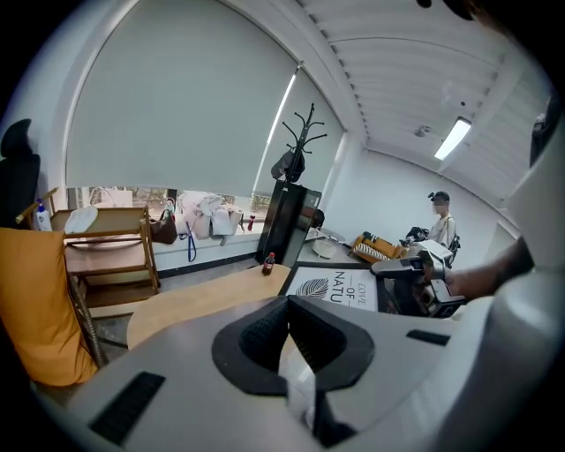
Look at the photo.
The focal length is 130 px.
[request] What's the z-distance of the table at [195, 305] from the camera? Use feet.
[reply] 1.5 feet
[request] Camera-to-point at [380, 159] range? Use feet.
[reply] 8.8 feet
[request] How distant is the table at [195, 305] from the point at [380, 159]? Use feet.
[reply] 13.5 feet
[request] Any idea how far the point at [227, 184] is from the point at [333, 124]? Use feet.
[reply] 6.9 feet
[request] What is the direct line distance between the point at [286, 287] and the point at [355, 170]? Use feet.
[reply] 12.1 feet
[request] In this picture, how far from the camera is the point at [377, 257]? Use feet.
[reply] 7.9 feet
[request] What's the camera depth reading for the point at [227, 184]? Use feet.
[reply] 4.0 feet
